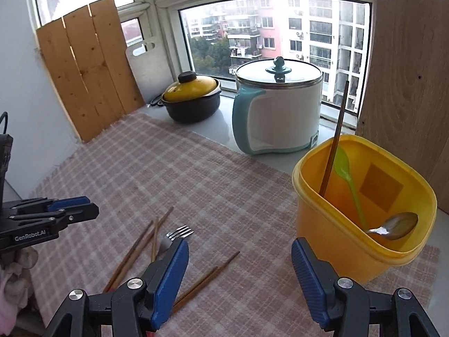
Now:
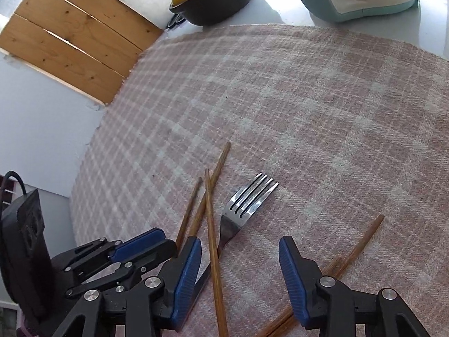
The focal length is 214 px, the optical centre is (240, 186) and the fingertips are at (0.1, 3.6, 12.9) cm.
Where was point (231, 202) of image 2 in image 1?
[166, 236]
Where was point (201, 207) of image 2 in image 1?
[150, 235]
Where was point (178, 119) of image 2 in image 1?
[144, 183]
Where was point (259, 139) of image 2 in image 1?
[189, 209]
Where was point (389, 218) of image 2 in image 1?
[242, 253]
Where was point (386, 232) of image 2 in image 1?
[240, 259]
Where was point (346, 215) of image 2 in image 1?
[222, 249]
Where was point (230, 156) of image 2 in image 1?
[171, 213]
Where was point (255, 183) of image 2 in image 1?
[181, 229]
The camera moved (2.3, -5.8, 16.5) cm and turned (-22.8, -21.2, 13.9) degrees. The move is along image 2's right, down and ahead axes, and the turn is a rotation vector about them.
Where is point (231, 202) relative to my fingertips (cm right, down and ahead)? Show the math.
Same point in image 1: (166, 236)
Lens distortion: too large to triangulate
Depth by eye: about 16.9 cm
Right of the camera = (x - centre x) * depth / focal length = (231 - 240) * 16.9 / 214 = -0.7 cm
Down from the camera = (y - centre y) * depth / focal length = (202 - 186) * 16.9 / 214 = 1.3 cm
Offset = (right, down, depth) - fingertips = (-0.7, 1.3, 16.9) - (0.1, 3.6, 12.9) = (-0.8, -2.3, 4.0) cm
Between the fingers? no
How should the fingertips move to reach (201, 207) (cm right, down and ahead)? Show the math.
Same point in image 1: (150, 235)
Lens distortion: too large to triangulate
Depth by eye: about 19.5 cm
Right of the camera = (x - centre x) * depth / focal length = (201 - 240) * 19.5 / 214 = -3.6 cm
Down from the camera = (y - centre y) * depth / focal length = (207 - 186) * 19.5 / 214 = 1.9 cm
Offset = (right, down, depth) - fingertips = (-3.6, 1.9, 19.5) - (0.1, 3.6, 12.9) = (-3.7, -1.7, 6.6) cm
Between the fingers? no
